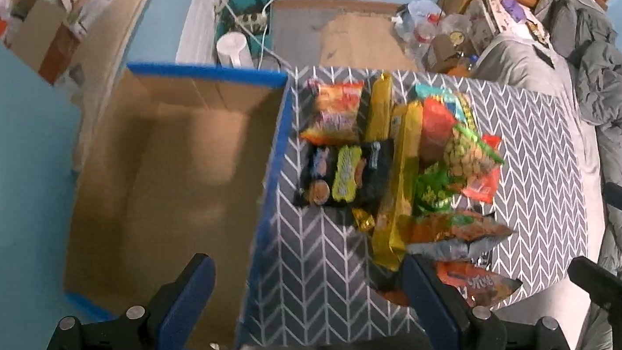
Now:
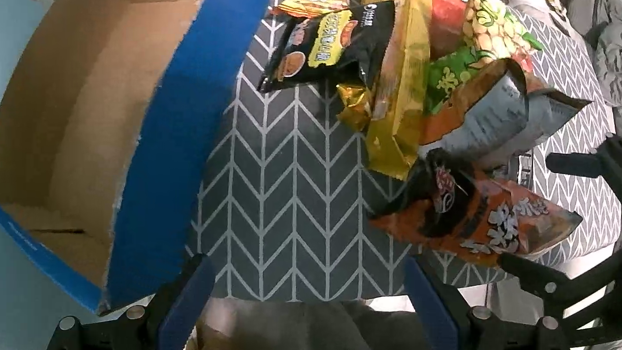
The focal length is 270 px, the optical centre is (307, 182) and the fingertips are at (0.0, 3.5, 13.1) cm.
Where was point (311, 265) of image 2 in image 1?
[338, 322]
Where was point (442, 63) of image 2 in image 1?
[426, 178]
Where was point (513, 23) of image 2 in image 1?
[482, 148]
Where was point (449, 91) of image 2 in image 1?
[429, 205]
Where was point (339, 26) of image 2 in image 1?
[353, 163]
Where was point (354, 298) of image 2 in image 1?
[366, 339]
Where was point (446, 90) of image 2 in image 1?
[427, 202]
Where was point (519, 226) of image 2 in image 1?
[471, 295]
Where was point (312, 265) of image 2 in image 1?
[338, 322]
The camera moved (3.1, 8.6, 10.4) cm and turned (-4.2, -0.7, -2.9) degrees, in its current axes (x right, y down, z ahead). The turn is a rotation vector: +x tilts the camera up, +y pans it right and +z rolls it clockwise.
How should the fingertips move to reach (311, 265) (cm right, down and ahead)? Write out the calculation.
In image 1: (338, 322)
Lens distortion: too large to triangulate
Estimated depth: about 20.8 cm
Right of the camera: about 0.4 cm
Down from the camera: about 6.6 cm
Offset = (right, down, depth) - fingertips = (0.4, 6.6, 20.8) - (0.0, 3.5, 13.1) = (0.4, 3.1, 7.7) cm
Between the fingers? no
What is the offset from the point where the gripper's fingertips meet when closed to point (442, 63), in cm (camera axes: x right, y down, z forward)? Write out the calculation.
In image 1: (426, 178)
Lens distortion: too large to triangulate
Estimated depth: about 19.8 cm
Right of the camera: about 11.8 cm
Down from the camera: about -10.4 cm
Offset = (right, down, depth) - fingertips = (11.8, -10.4, 19.8) - (0.0, 3.5, 13.1) = (11.8, -13.9, 6.7) cm
Between the fingers? no
